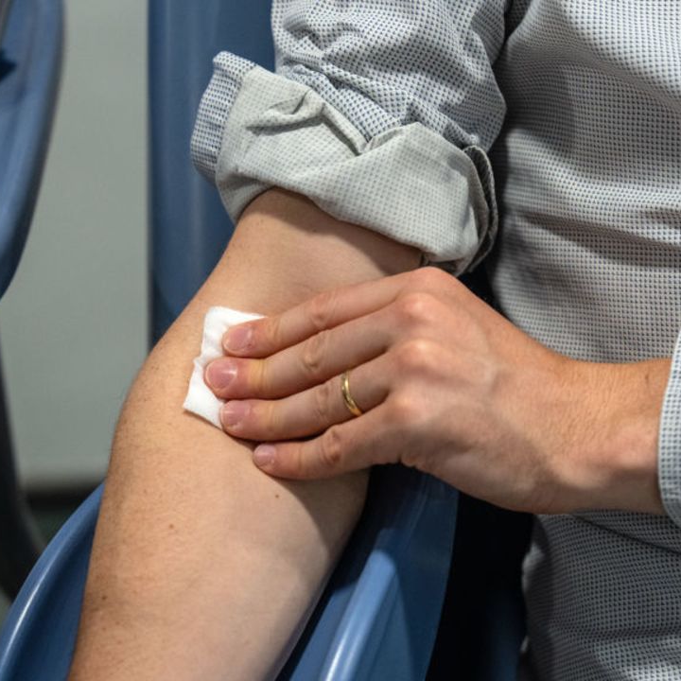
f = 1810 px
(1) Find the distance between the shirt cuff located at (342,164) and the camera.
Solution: 80.3 centimetres
